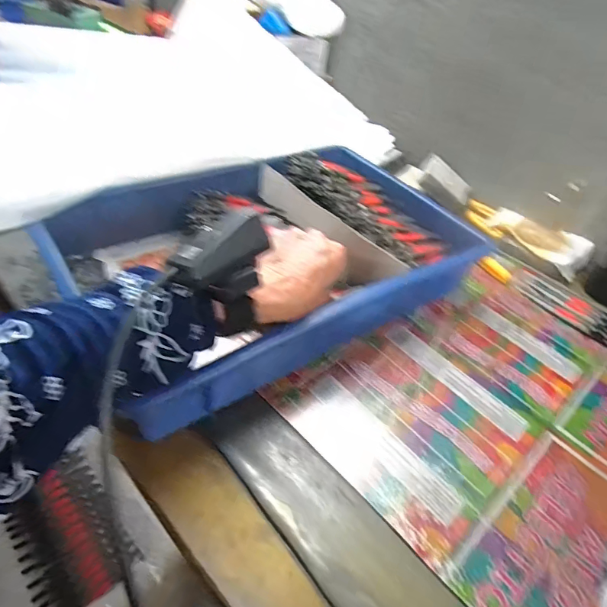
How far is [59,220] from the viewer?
0.42 m

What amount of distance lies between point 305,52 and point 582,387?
2.130 feet

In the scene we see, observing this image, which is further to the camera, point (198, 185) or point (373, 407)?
point (198, 185)

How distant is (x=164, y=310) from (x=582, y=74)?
23.42 inches

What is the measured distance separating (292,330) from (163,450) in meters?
0.14

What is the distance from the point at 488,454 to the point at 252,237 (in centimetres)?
27.6

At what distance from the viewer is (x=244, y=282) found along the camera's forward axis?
0.29 meters

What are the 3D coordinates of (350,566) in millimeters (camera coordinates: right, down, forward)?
(32, 181, 297)

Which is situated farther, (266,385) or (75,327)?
(266,385)

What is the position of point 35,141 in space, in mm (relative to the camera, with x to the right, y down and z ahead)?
(-433, -261, 689)

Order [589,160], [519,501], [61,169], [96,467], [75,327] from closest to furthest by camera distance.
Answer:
[75,327]
[519,501]
[589,160]
[96,467]
[61,169]

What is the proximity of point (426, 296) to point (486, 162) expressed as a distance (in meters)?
0.31

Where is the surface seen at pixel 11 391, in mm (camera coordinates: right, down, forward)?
(-145, 44, 213)

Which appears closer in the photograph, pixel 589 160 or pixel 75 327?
pixel 75 327

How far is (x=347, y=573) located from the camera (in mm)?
293

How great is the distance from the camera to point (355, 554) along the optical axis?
303 millimetres

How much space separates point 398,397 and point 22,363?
0.30 metres

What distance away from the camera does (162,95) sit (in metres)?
0.81

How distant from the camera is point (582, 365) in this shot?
47.2 centimetres

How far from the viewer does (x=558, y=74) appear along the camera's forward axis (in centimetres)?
56.3

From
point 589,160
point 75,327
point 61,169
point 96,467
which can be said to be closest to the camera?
point 75,327

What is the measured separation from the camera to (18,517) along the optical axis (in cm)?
60.6

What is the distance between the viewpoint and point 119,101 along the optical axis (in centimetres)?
76.9
